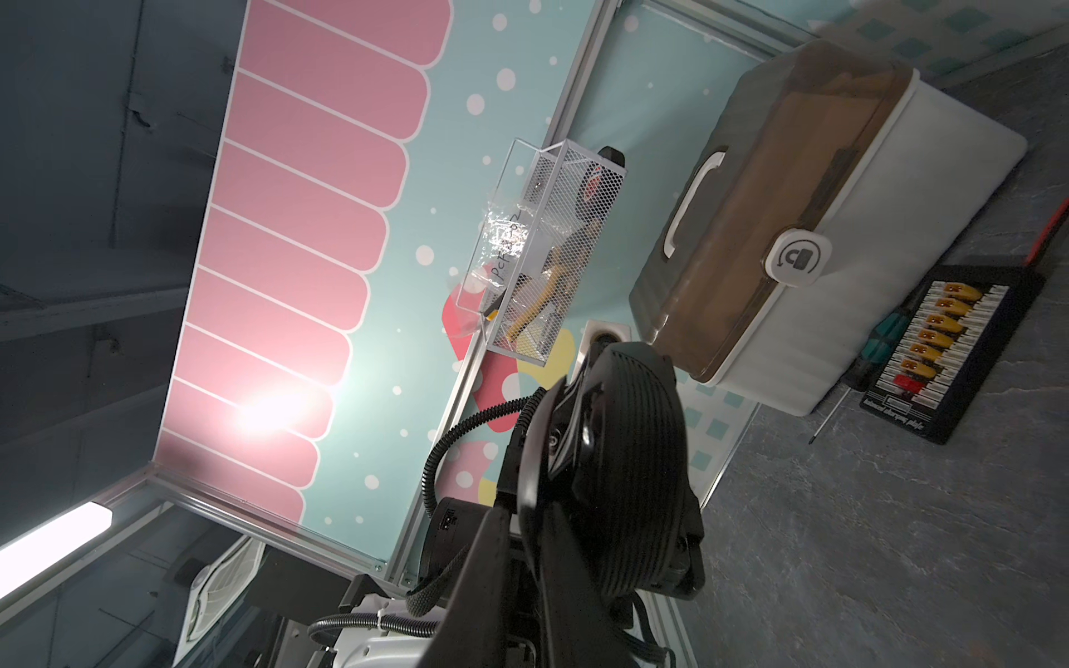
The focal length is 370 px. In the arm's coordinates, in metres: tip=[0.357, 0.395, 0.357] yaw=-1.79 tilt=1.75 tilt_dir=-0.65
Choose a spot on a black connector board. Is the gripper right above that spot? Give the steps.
Black connector board: at (949, 347)
Going straight down, the gripper lands: right of the image
Offset right in the image ≈ 0.178 m, ignoring height (the point only appears left of the landing spot because of the viewpoint)
Offset up in the image ≈ 0.228 m
Image right, in the arm's axes = (cos(yaw), sin(yaw)) = (cos(-1.79), sin(-1.79)) = (-0.217, -0.976)
Image up, in the arm's axes = (-sin(yaw), cos(yaw)) = (0.976, -0.217)
Move = offset right · image right + offset up · image up = 0.178 · (-0.217, -0.976) + 0.228 · (0.976, -0.217) = (0.184, -0.223) m
Target = tip + move = (0.357, 0.395) + (0.184, -0.223) = (0.541, 0.172) m
Distance to move = √(0.184² + (-0.223)²) = 0.289 m
Lined up (within 0.02 m)? 0.289 ≥ 0.02, so no
